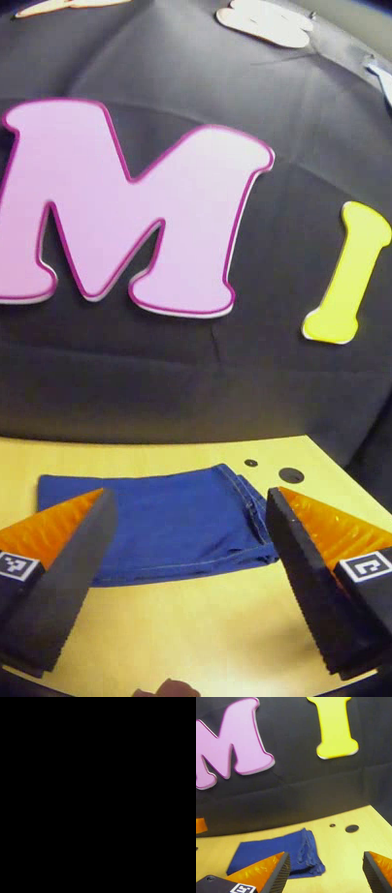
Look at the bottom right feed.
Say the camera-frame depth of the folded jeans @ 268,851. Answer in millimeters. 514 mm.
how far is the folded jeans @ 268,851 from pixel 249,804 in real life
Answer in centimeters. 22.1 cm.
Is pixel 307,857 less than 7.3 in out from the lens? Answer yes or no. No.
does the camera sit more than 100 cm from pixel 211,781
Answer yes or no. No.
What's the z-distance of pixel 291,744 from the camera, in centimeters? 48.9 cm.
